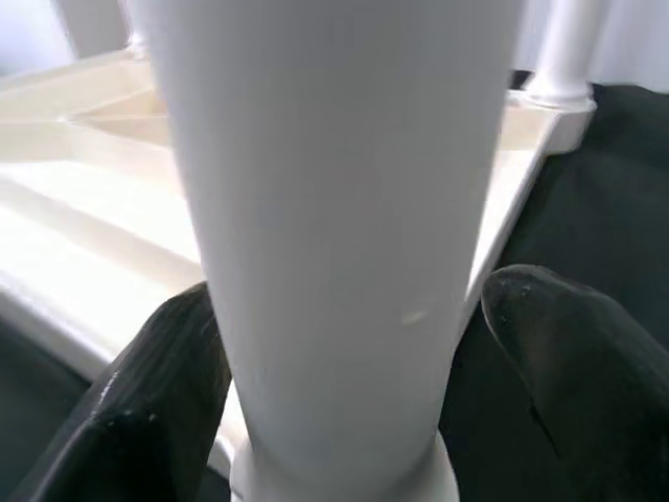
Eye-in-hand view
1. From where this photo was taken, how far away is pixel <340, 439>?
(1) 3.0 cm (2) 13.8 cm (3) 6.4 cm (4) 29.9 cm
3
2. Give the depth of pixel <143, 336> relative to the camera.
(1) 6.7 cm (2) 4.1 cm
1
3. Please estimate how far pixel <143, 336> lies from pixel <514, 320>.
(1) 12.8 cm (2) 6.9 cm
2
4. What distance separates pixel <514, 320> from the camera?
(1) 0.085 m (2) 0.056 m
1
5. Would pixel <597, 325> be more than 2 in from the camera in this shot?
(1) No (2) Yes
2
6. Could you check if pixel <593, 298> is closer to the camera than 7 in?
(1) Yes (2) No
1
